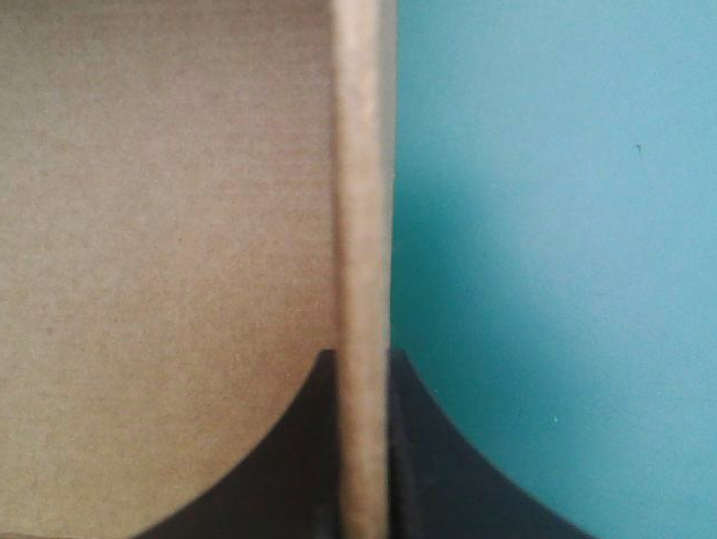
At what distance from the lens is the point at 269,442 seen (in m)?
0.084

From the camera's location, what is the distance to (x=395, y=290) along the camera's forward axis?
26.2 cm

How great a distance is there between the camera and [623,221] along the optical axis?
238 millimetres

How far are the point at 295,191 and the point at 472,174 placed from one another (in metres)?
0.129

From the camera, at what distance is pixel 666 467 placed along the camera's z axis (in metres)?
0.225

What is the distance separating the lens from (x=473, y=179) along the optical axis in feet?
0.840

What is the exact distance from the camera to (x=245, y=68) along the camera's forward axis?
0.147 meters

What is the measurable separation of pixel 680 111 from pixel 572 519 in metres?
0.174

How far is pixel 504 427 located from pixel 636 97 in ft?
0.500

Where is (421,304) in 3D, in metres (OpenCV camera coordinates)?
(0.029, 0.016, 0.258)

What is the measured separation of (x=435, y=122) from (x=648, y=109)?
0.091 metres

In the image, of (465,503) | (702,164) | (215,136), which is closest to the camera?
(465,503)

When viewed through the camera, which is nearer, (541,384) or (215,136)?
(215,136)

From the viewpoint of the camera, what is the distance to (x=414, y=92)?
10.51 inches

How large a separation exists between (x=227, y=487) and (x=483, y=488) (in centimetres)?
3.2

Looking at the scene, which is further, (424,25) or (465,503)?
(424,25)

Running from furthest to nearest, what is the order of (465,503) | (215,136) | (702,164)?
(702,164), (215,136), (465,503)

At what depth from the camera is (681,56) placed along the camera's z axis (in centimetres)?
23.8

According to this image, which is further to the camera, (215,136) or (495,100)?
(495,100)

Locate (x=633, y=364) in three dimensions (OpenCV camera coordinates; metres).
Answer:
(0.112, 0.038, 0.232)

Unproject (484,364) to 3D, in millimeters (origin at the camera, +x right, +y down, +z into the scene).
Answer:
(55, 41, 248)

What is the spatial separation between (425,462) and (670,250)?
7.76 inches

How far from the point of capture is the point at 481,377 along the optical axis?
9.74 inches
